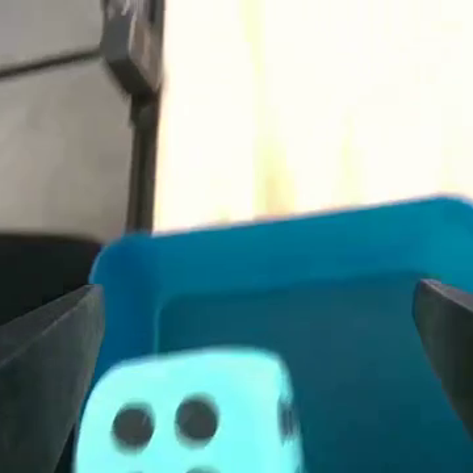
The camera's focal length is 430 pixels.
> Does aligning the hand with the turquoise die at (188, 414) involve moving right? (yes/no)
no
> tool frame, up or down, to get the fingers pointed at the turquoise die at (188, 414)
down
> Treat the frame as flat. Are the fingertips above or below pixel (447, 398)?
above
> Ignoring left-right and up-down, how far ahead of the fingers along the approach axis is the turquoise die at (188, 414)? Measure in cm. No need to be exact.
3
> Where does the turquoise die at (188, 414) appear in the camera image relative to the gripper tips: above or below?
below
